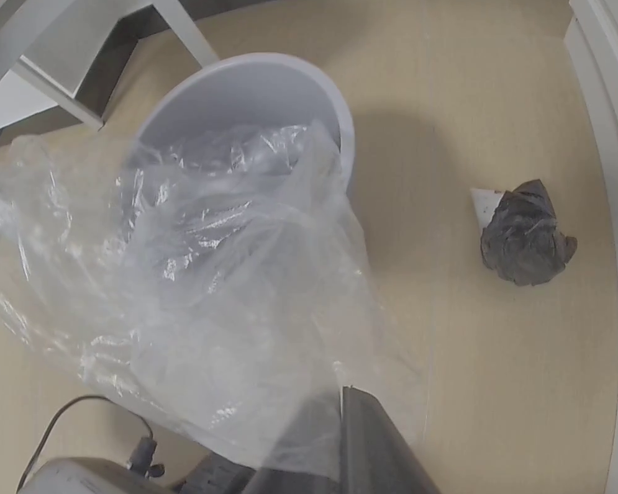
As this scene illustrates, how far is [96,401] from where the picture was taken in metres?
0.52

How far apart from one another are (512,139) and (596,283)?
240 millimetres

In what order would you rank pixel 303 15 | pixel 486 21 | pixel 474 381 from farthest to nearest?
pixel 303 15, pixel 486 21, pixel 474 381

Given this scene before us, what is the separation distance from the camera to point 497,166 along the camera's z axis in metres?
0.41

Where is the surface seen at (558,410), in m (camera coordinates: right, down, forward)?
(0.310, 0.213, 0.312)

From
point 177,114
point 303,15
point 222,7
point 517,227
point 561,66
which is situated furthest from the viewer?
point 222,7

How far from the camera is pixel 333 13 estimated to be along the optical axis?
1.891 feet

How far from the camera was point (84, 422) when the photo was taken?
522 mm

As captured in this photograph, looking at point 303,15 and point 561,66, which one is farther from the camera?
point 303,15

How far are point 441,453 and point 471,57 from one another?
0.61 m

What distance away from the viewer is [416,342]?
15.41 inches

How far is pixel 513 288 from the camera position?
367mm

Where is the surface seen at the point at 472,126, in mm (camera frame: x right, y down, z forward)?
(248, -183, 431)

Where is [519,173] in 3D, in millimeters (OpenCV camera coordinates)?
(300, -103, 394)

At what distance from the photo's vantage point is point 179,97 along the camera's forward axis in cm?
28.9

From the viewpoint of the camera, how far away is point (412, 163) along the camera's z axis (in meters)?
0.45

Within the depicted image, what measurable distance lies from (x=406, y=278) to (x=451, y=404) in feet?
0.57

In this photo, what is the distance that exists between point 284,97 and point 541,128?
0.39 meters

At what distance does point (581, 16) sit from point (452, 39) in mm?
227

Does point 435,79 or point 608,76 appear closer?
point 608,76

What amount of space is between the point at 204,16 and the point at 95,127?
1.309 ft

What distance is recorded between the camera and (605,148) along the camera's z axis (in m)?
0.33

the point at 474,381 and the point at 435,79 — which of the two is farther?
the point at 435,79
